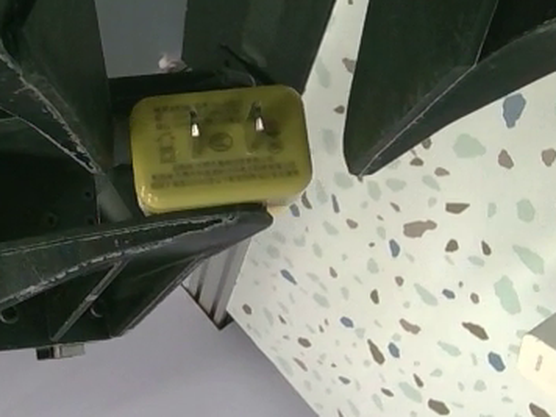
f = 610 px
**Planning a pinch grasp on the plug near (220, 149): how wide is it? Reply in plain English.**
The width of the plug near (220, 149) is 2.6cm.

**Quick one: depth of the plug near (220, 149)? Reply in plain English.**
The plug near (220, 149) has a depth from the camera of 13.7cm.

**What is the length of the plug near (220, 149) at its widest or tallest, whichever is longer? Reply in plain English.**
The estimated length of the plug near (220, 149) is 4.0cm.

